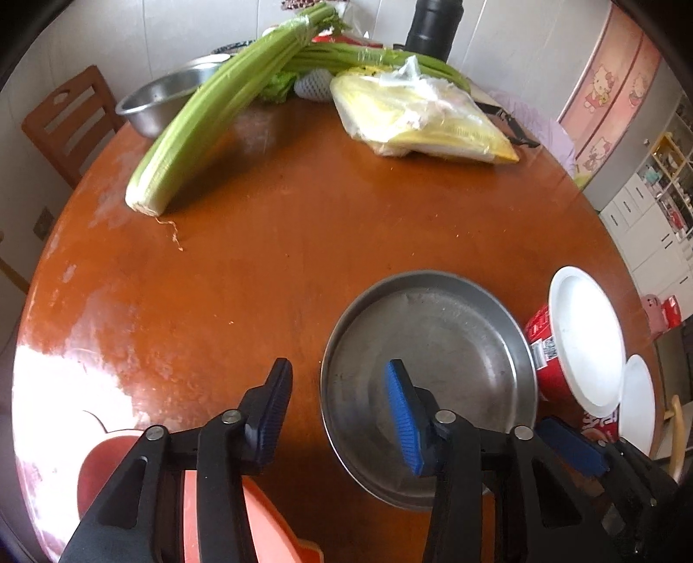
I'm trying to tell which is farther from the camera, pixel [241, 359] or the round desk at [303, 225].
round desk at [303, 225]
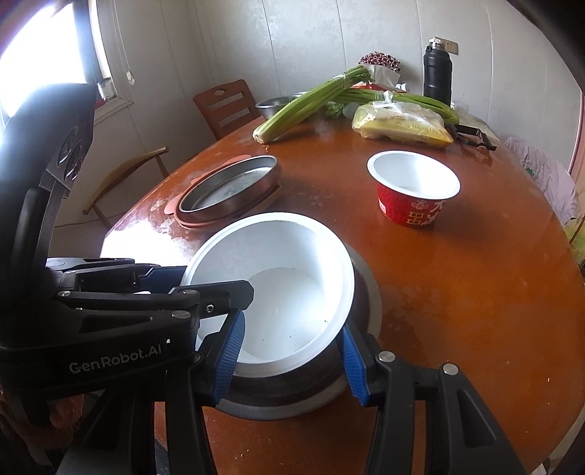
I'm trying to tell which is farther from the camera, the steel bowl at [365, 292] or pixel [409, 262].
pixel [409, 262]
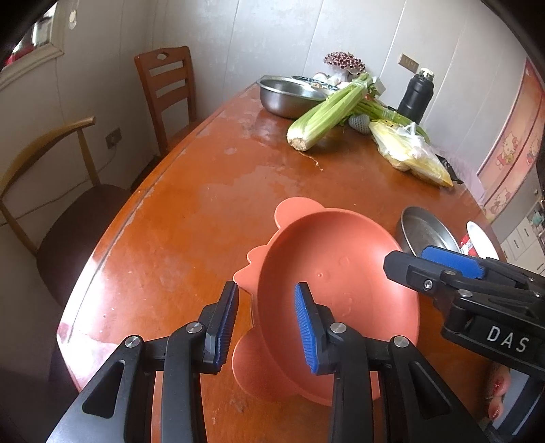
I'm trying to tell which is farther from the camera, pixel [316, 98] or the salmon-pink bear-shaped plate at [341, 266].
pixel [316, 98]
